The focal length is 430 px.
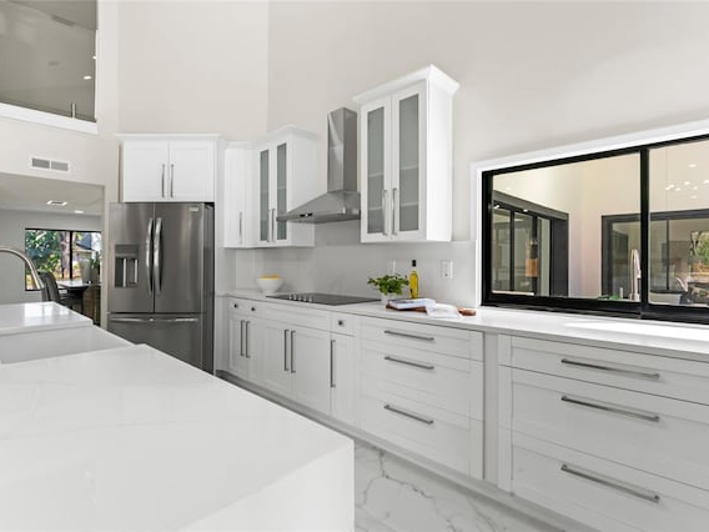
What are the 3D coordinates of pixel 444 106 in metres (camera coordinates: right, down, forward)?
(0.59, -1.04, 2.82)

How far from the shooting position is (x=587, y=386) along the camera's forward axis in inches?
67.0

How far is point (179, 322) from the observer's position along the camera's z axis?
3.85 meters

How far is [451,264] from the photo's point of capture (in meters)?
2.89

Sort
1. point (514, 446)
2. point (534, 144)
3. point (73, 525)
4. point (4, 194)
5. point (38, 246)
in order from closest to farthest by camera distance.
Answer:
point (73, 525) → point (514, 446) → point (534, 144) → point (4, 194) → point (38, 246)

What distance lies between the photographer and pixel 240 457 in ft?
2.16

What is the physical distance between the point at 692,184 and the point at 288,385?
2.74 metres

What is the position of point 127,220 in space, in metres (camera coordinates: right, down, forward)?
(-1.98, -0.40, 3.85)

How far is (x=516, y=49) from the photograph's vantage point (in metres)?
2.62

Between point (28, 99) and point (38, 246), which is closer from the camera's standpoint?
point (28, 99)

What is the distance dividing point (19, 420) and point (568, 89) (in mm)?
2701

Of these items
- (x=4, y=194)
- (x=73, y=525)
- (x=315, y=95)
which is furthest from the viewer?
(x=4, y=194)

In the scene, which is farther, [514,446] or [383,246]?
[383,246]

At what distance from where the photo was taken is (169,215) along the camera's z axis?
3.87 m

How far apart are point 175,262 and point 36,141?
162cm

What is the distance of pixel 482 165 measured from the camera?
2.75m

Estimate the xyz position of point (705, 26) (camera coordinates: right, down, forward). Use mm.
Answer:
(1597, -1085, 1926)

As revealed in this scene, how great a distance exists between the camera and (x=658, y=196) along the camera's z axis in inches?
84.7

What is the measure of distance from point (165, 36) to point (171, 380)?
4505 mm

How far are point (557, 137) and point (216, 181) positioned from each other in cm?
298

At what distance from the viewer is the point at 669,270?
211 cm

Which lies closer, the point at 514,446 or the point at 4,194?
the point at 514,446

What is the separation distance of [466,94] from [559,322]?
1.61 meters
